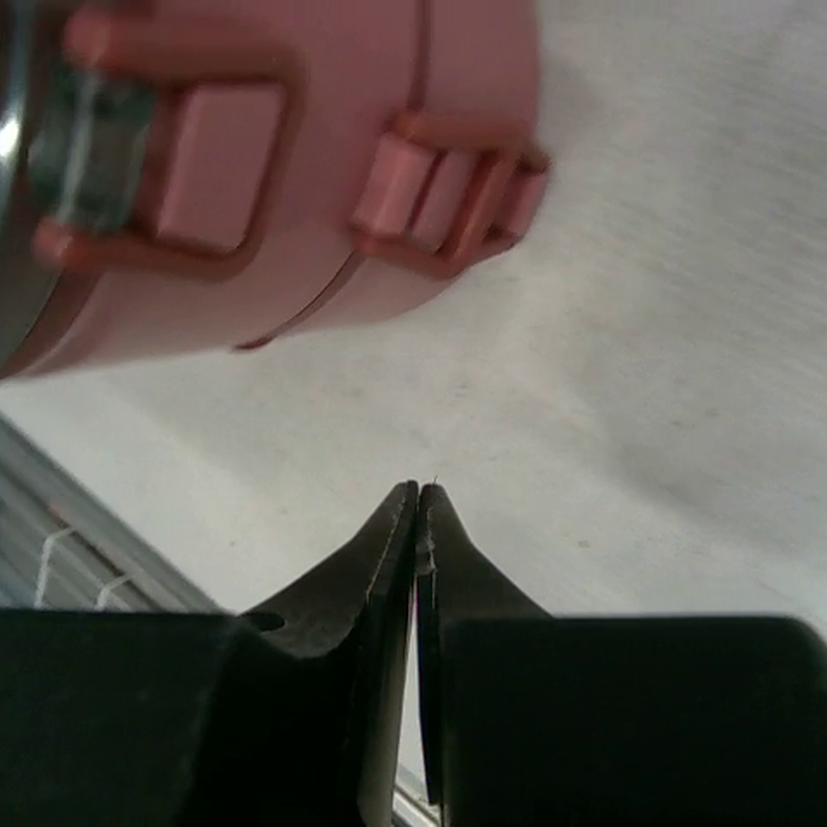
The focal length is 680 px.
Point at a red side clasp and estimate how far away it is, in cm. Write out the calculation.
Location: (455, 188)
Opposite edges: (426, 273), (477, 115)
Apparent size = sqrt((477 - 426)^2 + (273 - 115)^2) = 166 px
Real size ≈ 3.4 cm
Distance = focal length * real size / apparent size = 680 * 3.4 / 166 = 13.9 cm
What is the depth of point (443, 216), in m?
0.148
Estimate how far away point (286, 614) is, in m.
0.076
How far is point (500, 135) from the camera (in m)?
0.146
